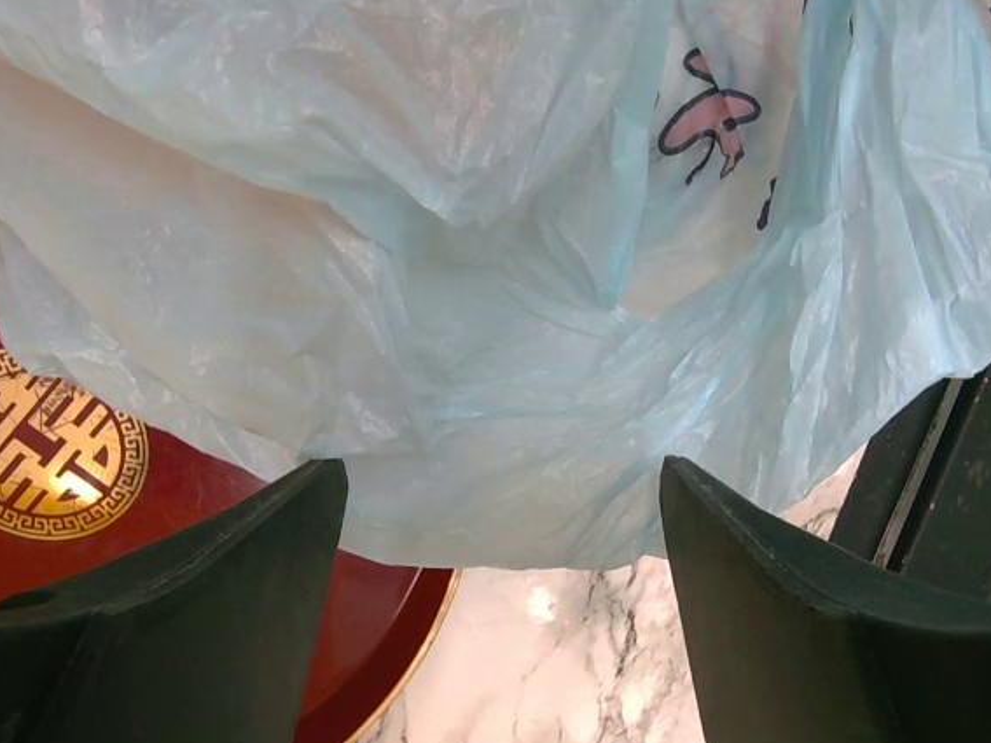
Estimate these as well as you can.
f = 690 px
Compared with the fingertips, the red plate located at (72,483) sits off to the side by 157 millimeters to the left.
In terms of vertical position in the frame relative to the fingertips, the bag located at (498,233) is further up.
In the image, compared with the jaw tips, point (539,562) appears lower.
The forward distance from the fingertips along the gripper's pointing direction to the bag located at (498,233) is 27 millimeters.
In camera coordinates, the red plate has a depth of 242 millimeters.
